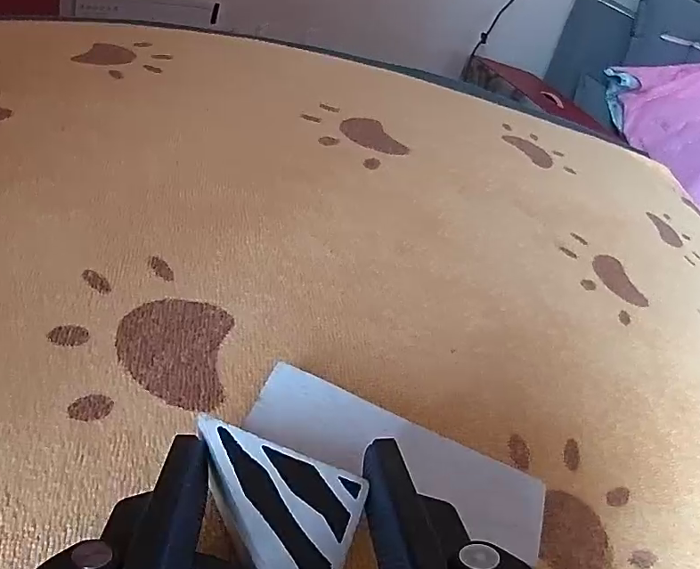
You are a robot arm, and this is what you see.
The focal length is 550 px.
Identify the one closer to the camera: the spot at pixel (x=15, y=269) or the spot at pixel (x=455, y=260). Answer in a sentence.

In this photo, of the spot at pixel (x=15, y=269) and the spot at pixel (x=455, y=260), the one closer to the camera is the spot at pixel (x=15, y=269).

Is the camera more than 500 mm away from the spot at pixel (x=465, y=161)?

No

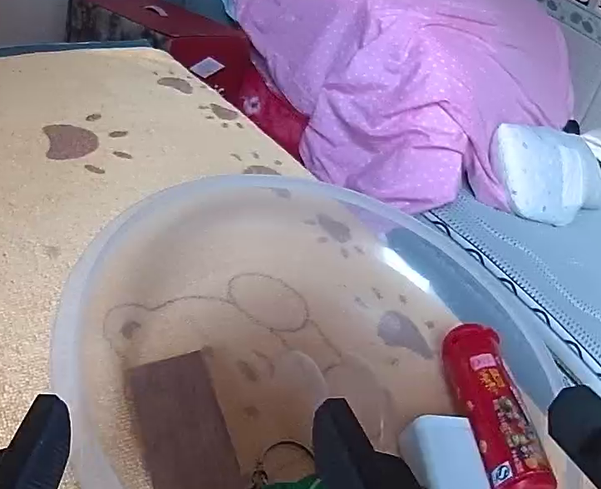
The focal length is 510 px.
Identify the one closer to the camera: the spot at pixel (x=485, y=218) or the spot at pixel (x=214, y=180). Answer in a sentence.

In this photo, of the spot at pixel (x=485, y=218) and the spot at pixel (x=214, y=180), the one closer to the camera is the spot at pixel (x=214, y=180).

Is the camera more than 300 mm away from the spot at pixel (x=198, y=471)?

No

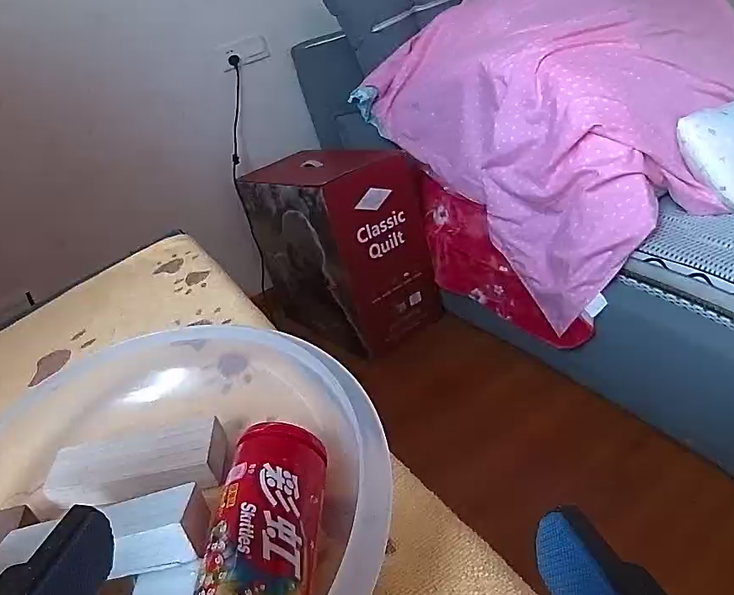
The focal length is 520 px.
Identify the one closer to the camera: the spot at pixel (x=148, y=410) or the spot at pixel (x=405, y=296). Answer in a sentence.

In this photo, of the spot at pixel (x=148, y=410) and the spot at pixel (x=405, y=296), the one closer to the camera is the spot at pixel (x=148, y=410).

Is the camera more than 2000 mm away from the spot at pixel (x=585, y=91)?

No

